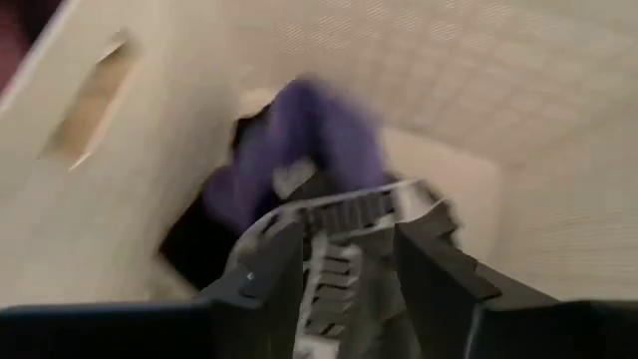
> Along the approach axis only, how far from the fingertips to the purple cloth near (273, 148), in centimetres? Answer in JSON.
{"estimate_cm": 13.6}
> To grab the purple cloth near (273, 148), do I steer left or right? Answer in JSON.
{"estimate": "left"}
